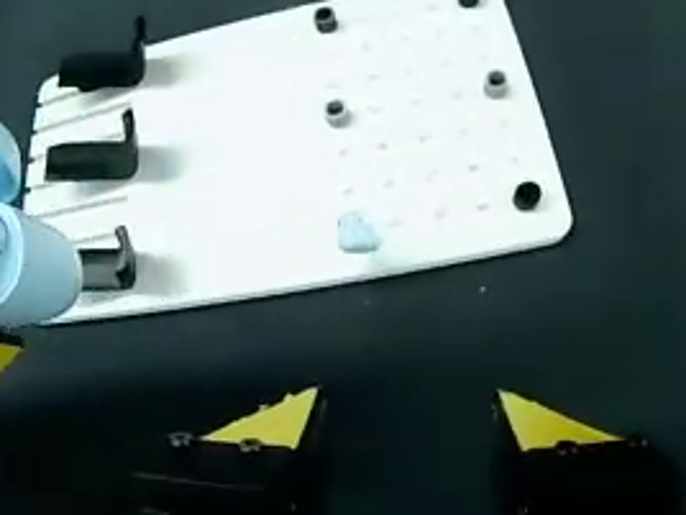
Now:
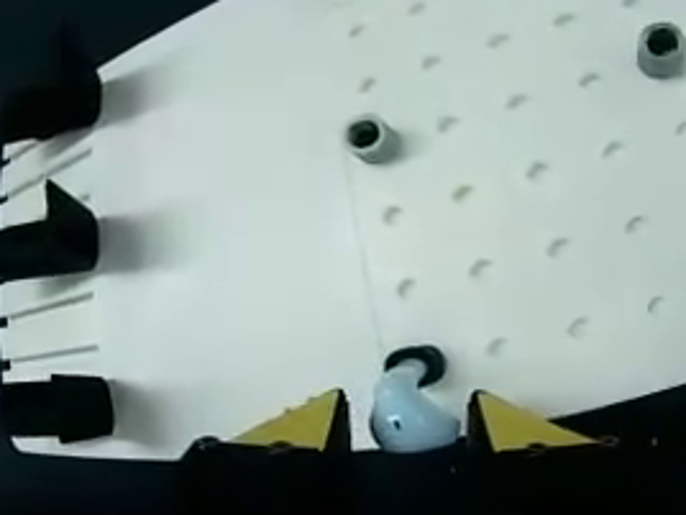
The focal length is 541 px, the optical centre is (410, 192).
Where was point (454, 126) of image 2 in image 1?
[381, 112]
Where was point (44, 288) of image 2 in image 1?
[79, 192]
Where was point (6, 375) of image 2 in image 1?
hidden
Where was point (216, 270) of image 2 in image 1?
[229, 180]
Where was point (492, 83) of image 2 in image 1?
[404, 92]
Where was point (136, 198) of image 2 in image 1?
[168, 135]
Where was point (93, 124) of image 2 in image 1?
[135, 85]
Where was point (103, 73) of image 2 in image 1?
[148, 52]
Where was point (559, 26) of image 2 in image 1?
[444, 67]
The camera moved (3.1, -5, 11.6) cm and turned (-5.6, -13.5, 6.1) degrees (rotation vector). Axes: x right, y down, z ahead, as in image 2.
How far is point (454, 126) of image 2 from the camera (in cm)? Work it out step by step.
Same point in image 1: (381, 112)
Lens distortion: small
Corrected for the turn = (381, 112) rotated by (5.6, 13.5, -6.1) degrees = (499, 52)
Disparity in y = 52 - 126 = -74 px
Pixels from centre = 52 - 192 = -140 px
Depth = (focal length * move down - pixels from centre * move ahead) / disparity = (541 * (-5) - (-140) * 11.6) / (-74) = (-2705 - (-1624)) / (-74) = -1081 / (-74) = 14.6 cm
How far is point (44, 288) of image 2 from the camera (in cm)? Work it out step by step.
Same point in image 1: (79, 192)
Lens distortion: too large to triangulate
Depth ~ 18.6 cm
